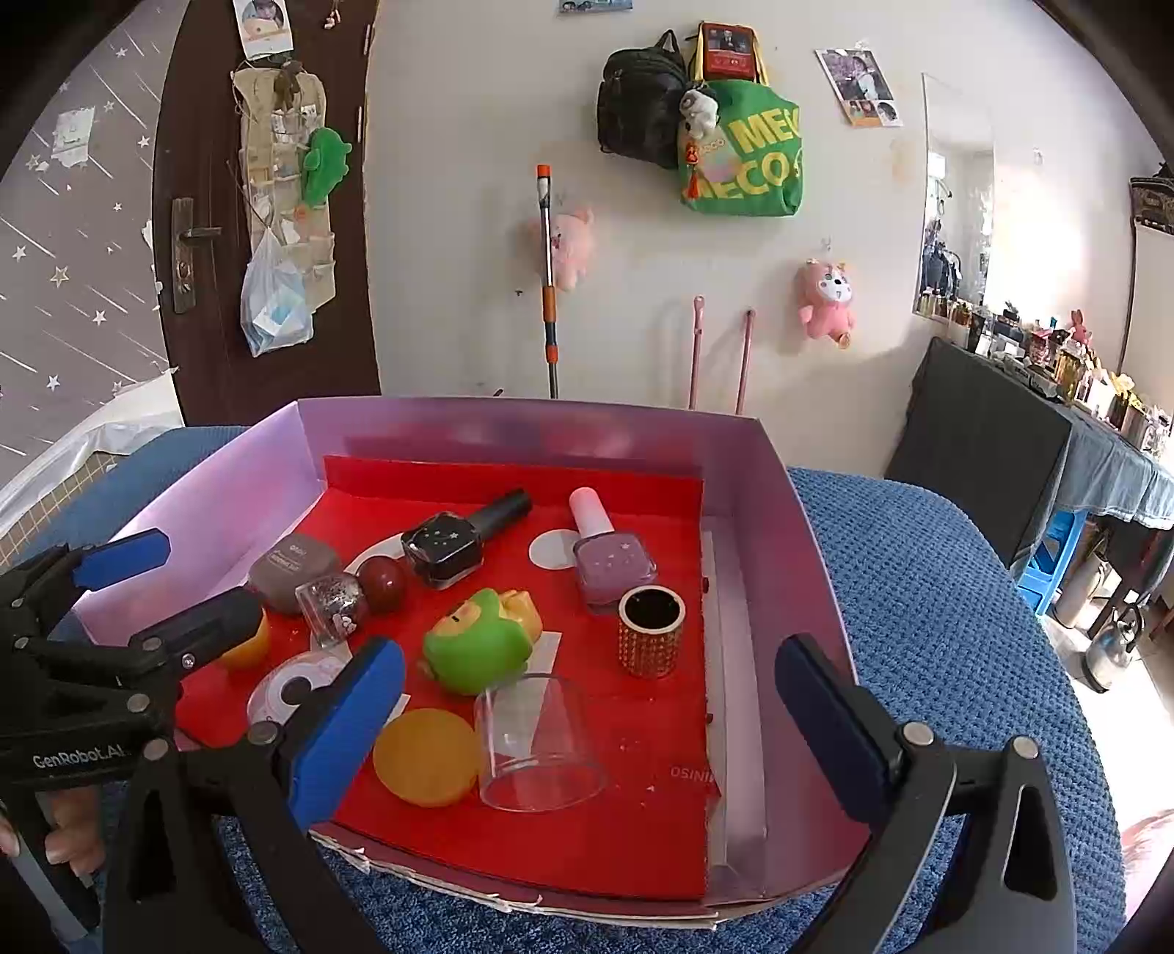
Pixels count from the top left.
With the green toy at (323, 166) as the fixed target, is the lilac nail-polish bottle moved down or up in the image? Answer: up
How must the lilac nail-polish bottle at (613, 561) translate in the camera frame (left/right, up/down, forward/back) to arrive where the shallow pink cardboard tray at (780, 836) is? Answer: 4.9 centimeters right, 7.9 centimeters down, 9.9 centimeters back
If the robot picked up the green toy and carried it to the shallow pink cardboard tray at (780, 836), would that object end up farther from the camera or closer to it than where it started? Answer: closer
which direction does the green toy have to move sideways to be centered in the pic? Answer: right
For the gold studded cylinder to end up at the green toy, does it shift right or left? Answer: left
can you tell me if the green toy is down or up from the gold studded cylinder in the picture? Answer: up
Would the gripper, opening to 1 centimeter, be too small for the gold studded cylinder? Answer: yes
